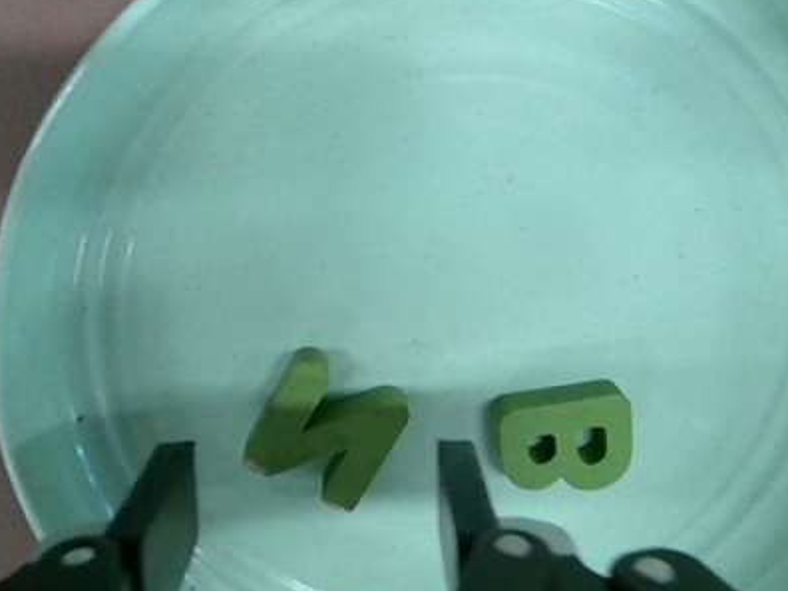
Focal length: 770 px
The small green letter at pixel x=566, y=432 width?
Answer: about 3.1 cm
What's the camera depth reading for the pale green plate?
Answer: about 16.4 cm
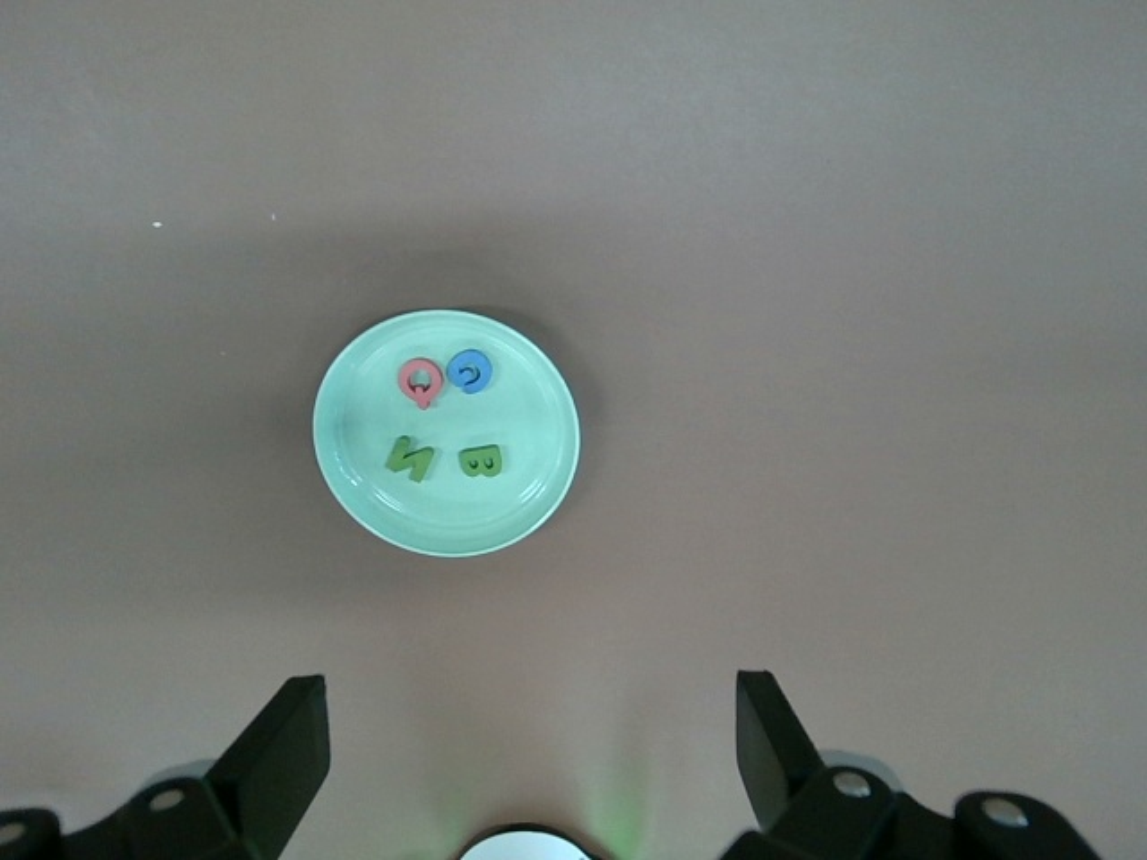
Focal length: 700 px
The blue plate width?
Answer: about 19.8 cm
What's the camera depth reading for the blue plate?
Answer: about 55.2 cm
